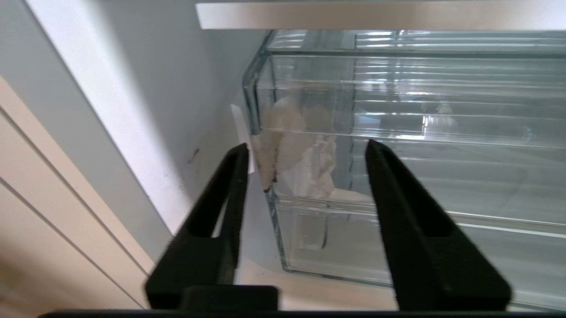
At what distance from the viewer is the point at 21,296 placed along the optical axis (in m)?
0.363
